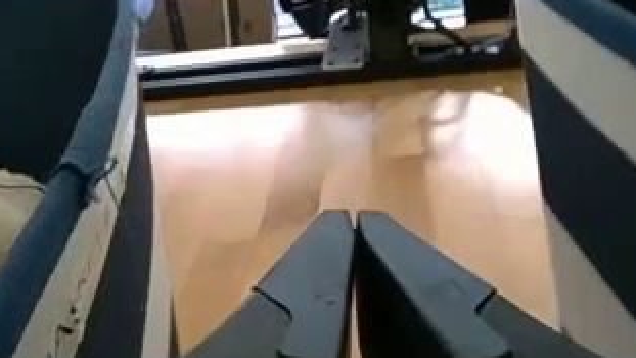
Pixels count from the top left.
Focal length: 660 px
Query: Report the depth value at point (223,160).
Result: Roughly 0.698 metres
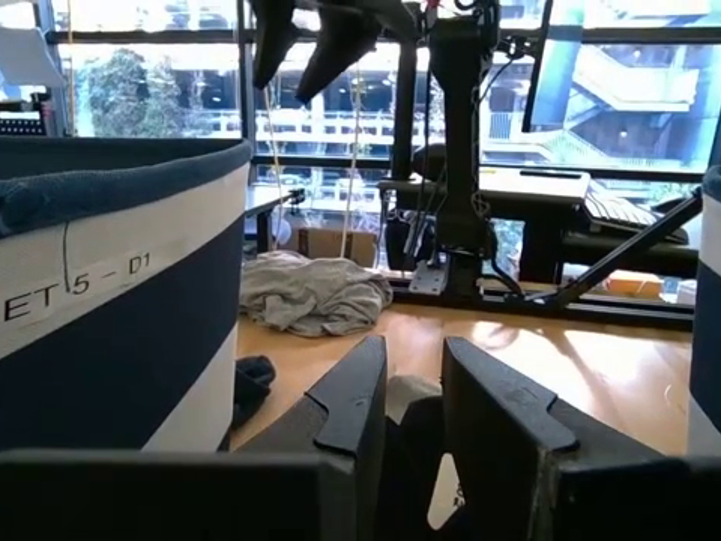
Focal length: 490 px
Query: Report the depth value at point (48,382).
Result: Roughly 0.110 metres
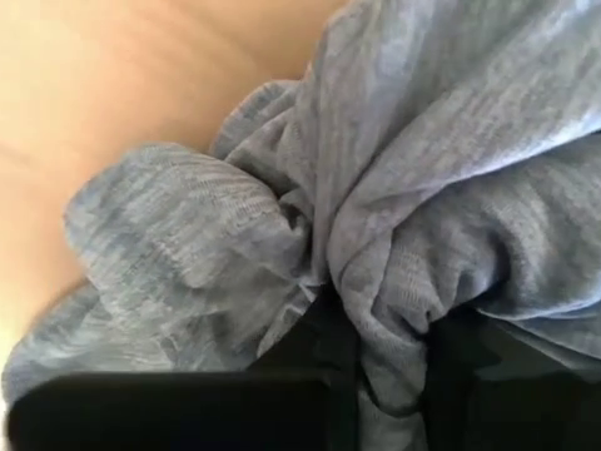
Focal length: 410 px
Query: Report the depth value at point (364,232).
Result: Roughly 0.083 metres
